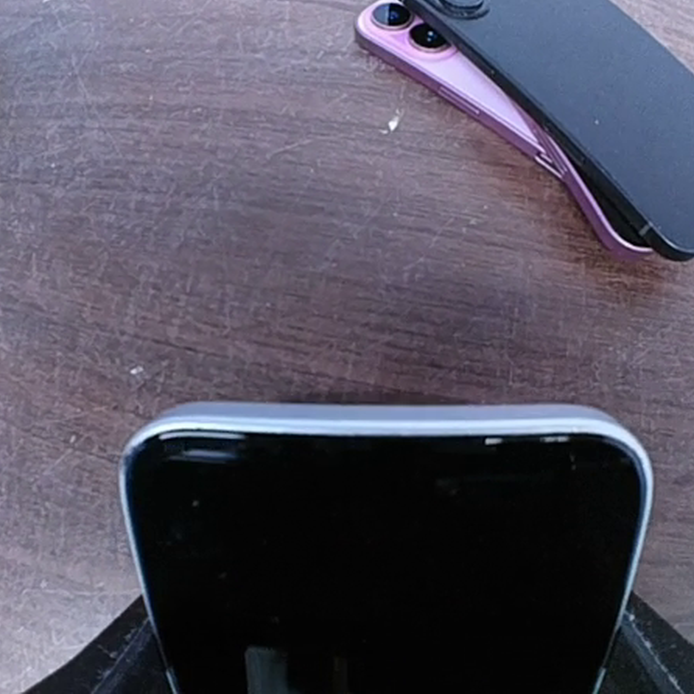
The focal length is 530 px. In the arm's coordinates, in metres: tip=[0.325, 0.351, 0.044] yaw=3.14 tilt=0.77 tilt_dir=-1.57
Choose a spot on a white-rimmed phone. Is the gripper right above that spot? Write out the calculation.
White-rimmed phone: pixel (363, 550)
Where the gripper would land: (381, 599)
Error right in the image: about -0.002 m
Error up in the image: about 0.013 m
Image right, in the arm's axes = (cos(yaw), sin(yaw)) = (cos(3.14), sin(3.14)) = (-1.000, 0.002)
Image up, in the arm's axes = (-sin(yaw), cos(yaw)) = (-0.002, -1.000)
Move = error right * image right + error up * image up = -0.002 * (-1.000, 0.002) + 0.013 * (-0.002, -1.000) = (0.002, -0.013) m
New position = tip + move = (0.325, 0.351) + (0.002, -0.013) = (0.327, 0.338) m
Length of the move = sqrt(0.002^2 + (-0.013)^2) = 0.013 m
Lined up (within 0.02 m)? 0.013 < 0.02, so yes
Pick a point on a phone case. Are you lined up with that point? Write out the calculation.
Phone case: pixel (447, 72)
Where the gripper would land: (381, 599)
Error right in the image: about 0.025 m
Error up in the image: about 0.155 m
Image right, in the arm's axes = (cos(yaw), sin(yaw)) = (cos(3.14), sin(3.14)) = (-1.000, 0.002)
Image up, in the arm's axes = (-sin(yaw), cos(yaw)) = (-0.002, -1.000)
Move = error right * image right + error up * image up = 0.025 * (-1.000, 0.002) + 0.155 * (-0.002, -1.000) = (-0.025, -0.155) m
New position = tip + move = (0.325, 0.351) + (-0.025, -0.155) = (0.300, 0.196) m
Length of the move = sqrt((-0.025)^2 + (-0.155)^2) = 0.157 m
Lined up (within 0.02 m)? 0.157 >= 0.02, so no
